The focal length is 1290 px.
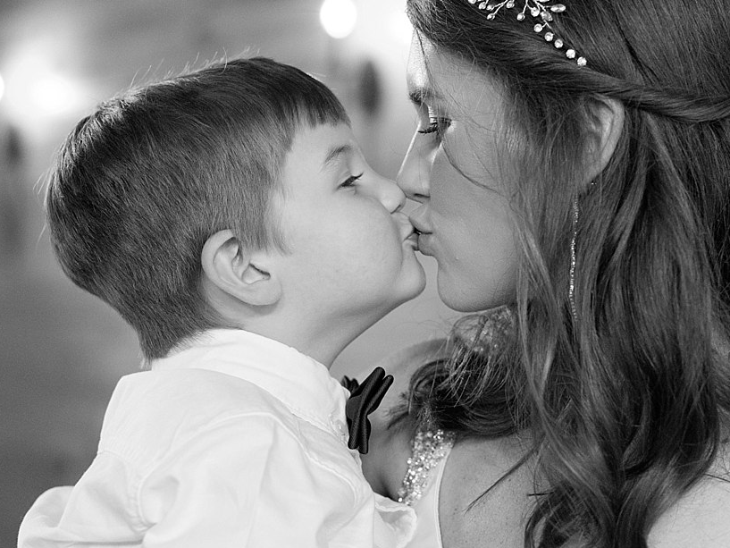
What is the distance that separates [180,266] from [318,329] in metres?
0.17

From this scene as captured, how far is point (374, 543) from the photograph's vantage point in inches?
54.8

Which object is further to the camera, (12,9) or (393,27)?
(12,9)

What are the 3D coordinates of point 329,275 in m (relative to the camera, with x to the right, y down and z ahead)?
(-0.04, 0.00, 1.47)

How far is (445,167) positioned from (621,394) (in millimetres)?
338

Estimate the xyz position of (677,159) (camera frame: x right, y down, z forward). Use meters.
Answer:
(0.35, -0.13, 1.44)

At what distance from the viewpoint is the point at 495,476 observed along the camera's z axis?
157cm

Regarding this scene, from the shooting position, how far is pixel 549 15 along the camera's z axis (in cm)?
142

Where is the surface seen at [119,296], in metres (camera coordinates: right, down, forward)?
(-0.29, 0.03, 1.51)

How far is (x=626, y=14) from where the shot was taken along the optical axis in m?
1.39

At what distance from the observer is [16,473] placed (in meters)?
5.32

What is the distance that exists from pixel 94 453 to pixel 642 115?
3.97m

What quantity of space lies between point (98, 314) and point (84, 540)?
141 inches

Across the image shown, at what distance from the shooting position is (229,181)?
1.45 m

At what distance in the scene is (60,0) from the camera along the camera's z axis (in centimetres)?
517

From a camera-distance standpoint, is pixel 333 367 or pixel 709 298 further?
pixel 333 367

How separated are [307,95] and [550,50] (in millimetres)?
289

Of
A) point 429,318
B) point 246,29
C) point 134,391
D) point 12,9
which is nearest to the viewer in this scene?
point 134,391

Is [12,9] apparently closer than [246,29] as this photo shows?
No

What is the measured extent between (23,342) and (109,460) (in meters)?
4.14

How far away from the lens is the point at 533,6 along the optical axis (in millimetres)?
1432

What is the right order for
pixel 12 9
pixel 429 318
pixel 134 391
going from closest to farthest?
pixel 134 391 < pixel 429 318 < pixel 12 9

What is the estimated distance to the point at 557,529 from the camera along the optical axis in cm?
140
